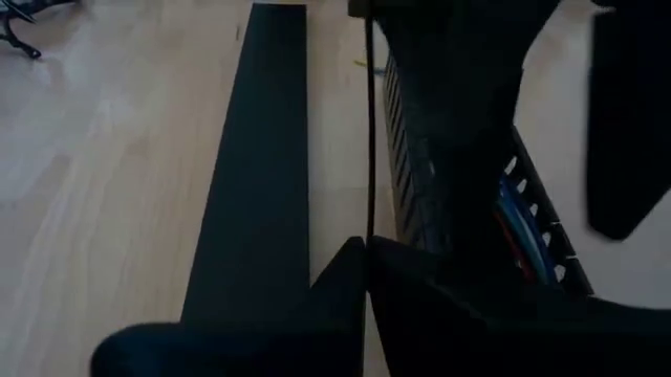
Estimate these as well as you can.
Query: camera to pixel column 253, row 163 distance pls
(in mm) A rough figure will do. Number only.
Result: 180
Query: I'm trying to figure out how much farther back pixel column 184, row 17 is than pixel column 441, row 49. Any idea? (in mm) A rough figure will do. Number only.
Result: 195
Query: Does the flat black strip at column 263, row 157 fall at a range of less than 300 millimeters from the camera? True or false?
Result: True.
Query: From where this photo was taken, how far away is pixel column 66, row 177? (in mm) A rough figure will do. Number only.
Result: 174
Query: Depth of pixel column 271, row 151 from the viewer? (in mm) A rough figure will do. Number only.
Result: 187
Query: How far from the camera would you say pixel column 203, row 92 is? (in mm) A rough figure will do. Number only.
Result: 225
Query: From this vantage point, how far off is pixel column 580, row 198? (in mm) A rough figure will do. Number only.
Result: 192
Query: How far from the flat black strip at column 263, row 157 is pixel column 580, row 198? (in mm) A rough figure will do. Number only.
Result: 180
